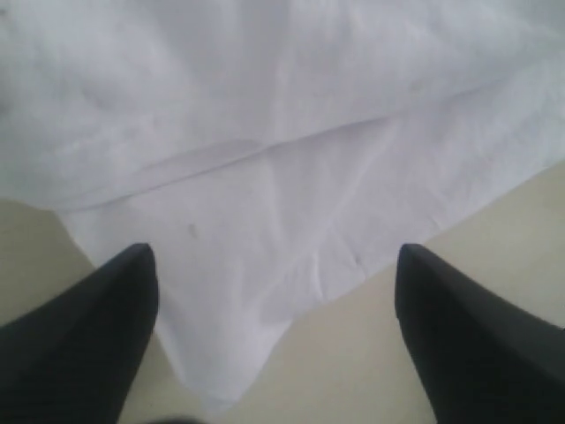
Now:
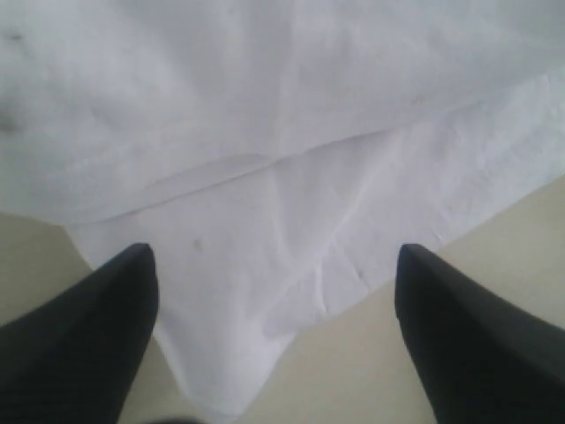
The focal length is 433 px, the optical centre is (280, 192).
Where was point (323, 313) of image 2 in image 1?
[320, 299]
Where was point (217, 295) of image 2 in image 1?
[213, 282]
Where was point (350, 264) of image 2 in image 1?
[346, 251]
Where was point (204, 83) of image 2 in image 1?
[197, 67]
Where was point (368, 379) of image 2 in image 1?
[365, 365]
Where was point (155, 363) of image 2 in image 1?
[152, 350]
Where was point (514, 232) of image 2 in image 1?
[512, 219]
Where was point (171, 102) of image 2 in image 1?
[164, 86]
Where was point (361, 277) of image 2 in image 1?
[358, 264]
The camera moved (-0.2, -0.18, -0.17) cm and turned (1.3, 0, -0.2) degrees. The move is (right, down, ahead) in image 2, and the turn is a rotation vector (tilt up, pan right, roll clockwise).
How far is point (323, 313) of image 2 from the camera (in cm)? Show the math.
Match in image 1: (320, 299)
Lens distortion: small
With the camera's turn undone = (320, 299) rotated by (-1.3, 0, 0.2) degrees = (320, 310)
Shift in x = 320 - 323 = -3 px, too small to triangulate
Depth by eye ~ 22.8 cm
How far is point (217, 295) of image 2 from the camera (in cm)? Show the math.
Match in image 1: (213, 282)
Lens distortion: small
With the camera's turn undone = (213, 282) rotated by (-1.3, 0, 0.2) degrees = (212, 292)
Shift in x = 212 - 217 = -5 px, too small to triangulate
Depth by eye ~ 20.0 cm
